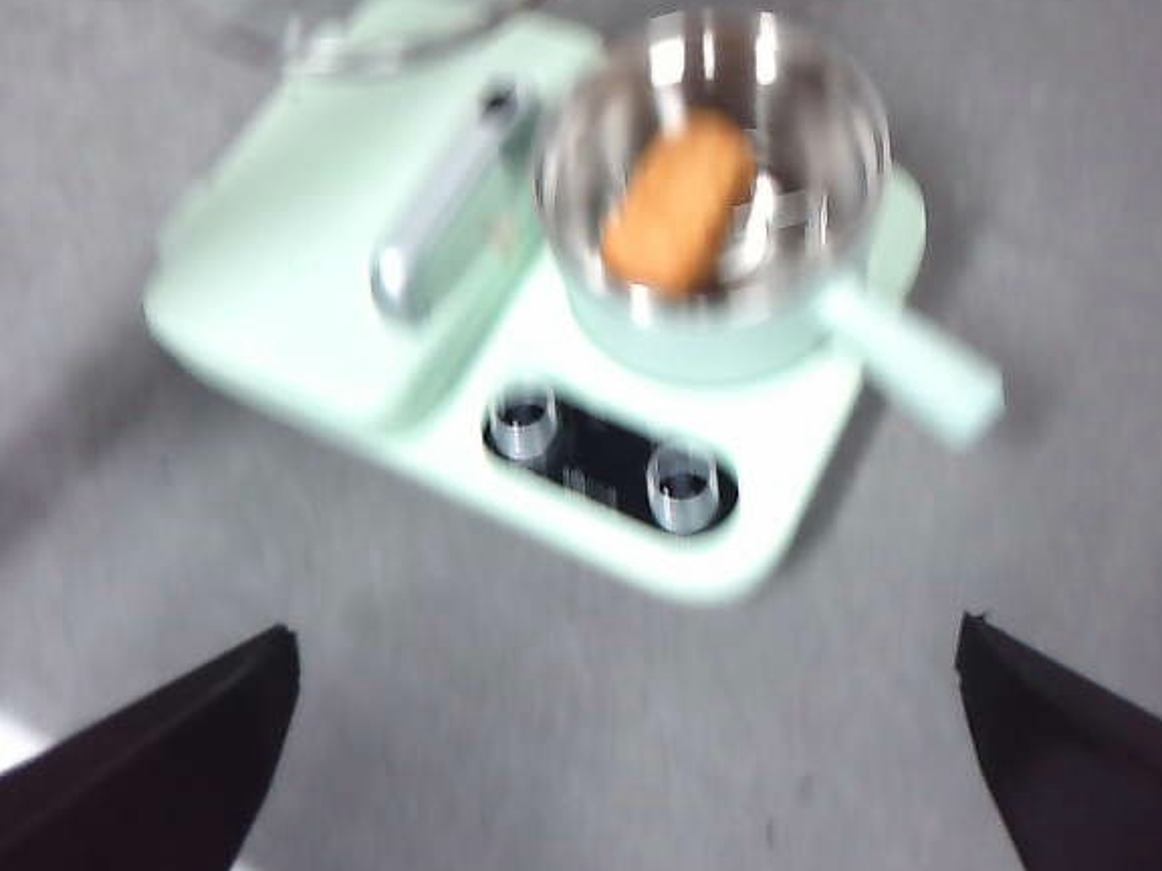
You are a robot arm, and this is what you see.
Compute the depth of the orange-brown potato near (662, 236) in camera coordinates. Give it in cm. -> 38.8 centimeters, roughly.
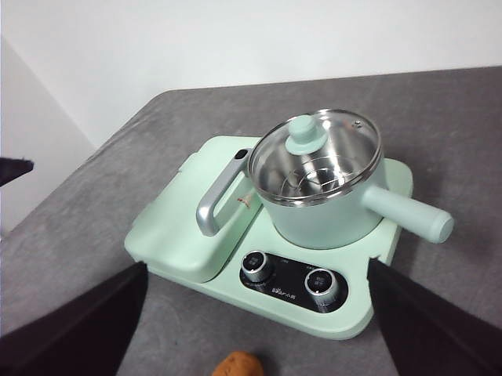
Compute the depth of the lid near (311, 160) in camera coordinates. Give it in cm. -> 39.6 centimeters, roughly.
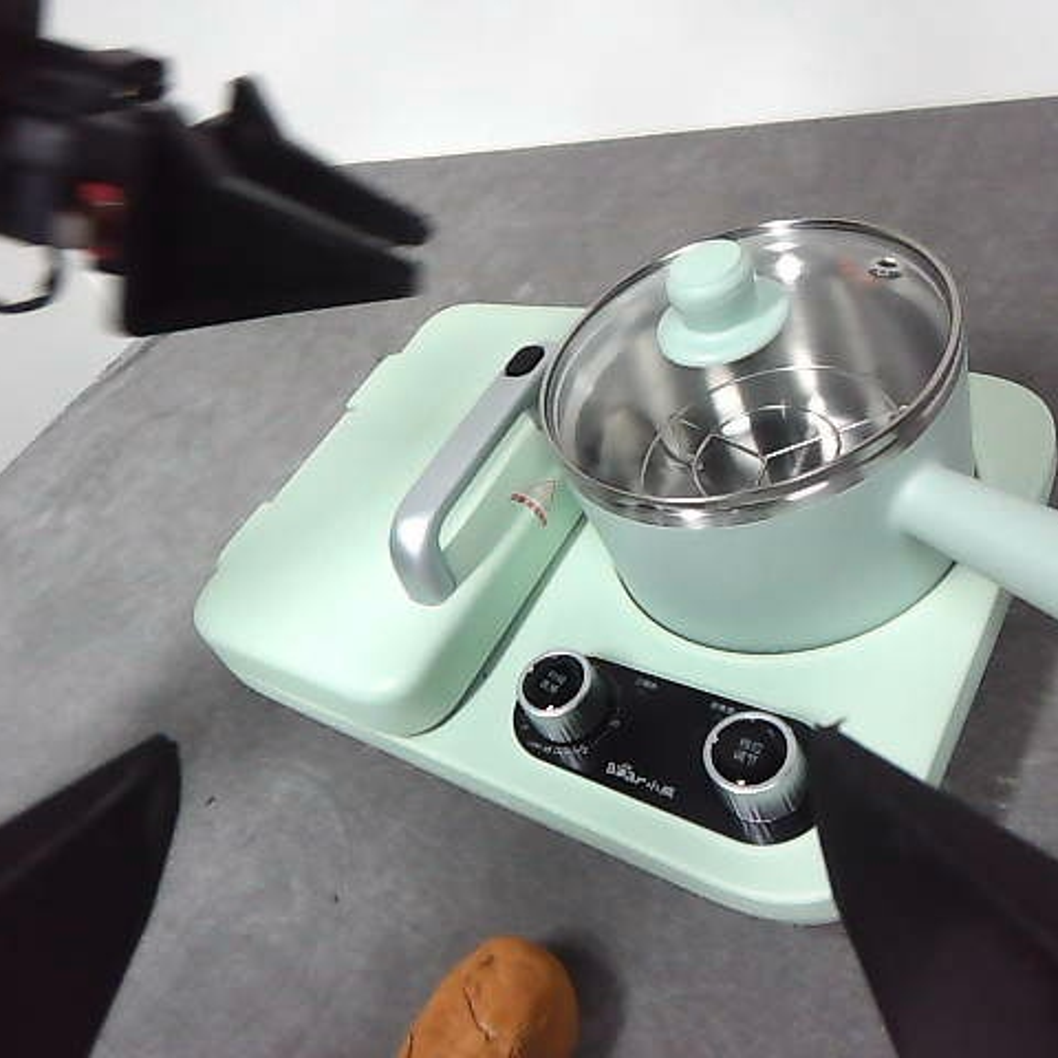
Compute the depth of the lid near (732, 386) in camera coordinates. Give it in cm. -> 36.8 centimeters, roughly.
